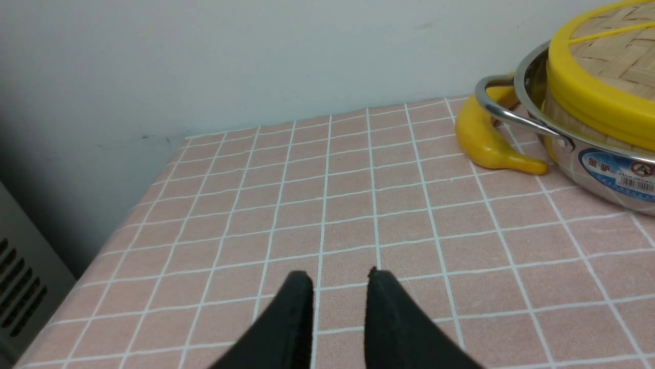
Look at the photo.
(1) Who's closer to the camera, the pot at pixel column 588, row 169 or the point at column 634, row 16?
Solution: Should be the pot at pixel column 588, row 169.
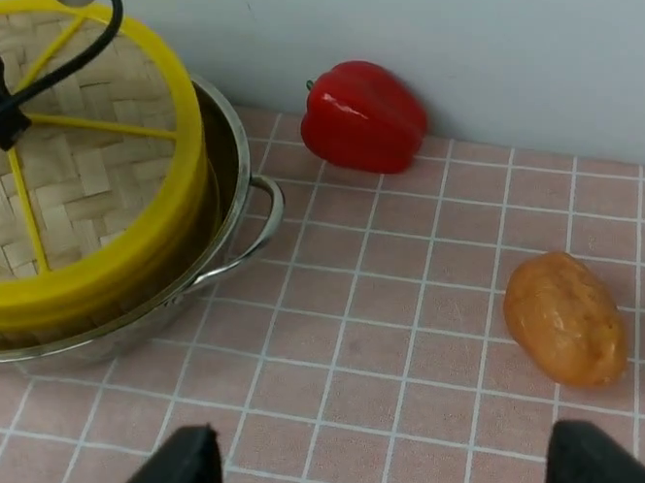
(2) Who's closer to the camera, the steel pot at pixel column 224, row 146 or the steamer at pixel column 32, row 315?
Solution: Should be the steamer.
